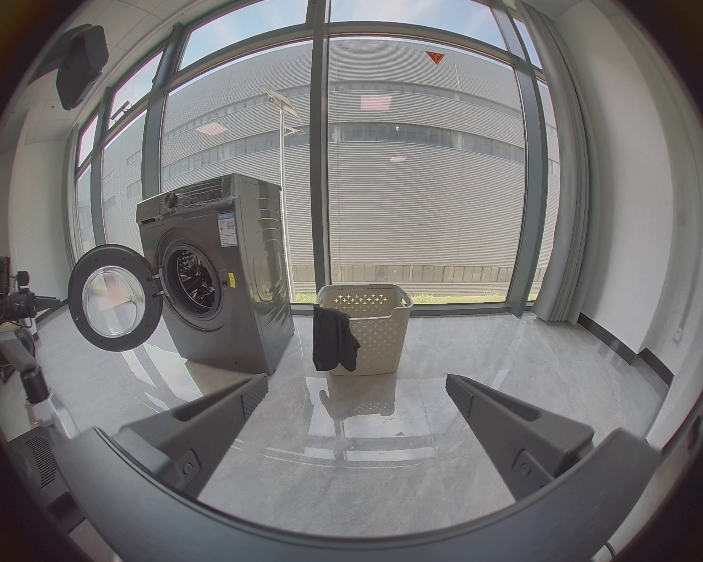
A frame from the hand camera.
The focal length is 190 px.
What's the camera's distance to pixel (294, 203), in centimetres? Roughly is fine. 110 centimetres
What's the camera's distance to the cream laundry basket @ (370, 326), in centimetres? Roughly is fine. 70 centimetres
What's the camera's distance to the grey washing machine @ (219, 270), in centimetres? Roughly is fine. 60 centimetres
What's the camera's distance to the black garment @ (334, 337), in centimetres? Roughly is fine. 67 centimetres
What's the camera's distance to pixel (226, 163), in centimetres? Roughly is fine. 105 centimetres
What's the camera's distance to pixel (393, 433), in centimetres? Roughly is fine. 54 centimetres
